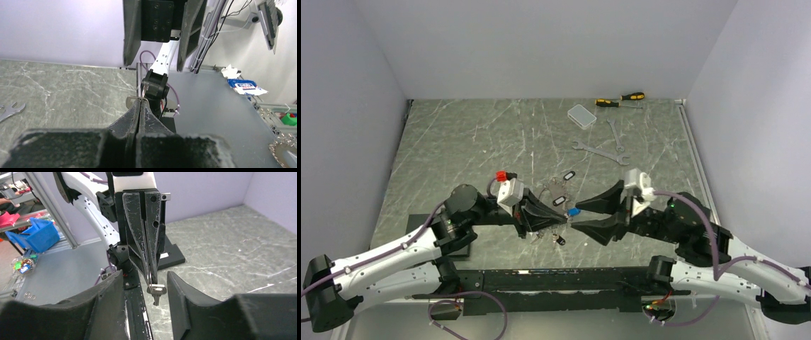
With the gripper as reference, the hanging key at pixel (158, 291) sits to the right.
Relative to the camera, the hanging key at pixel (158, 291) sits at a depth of 0.19 m.
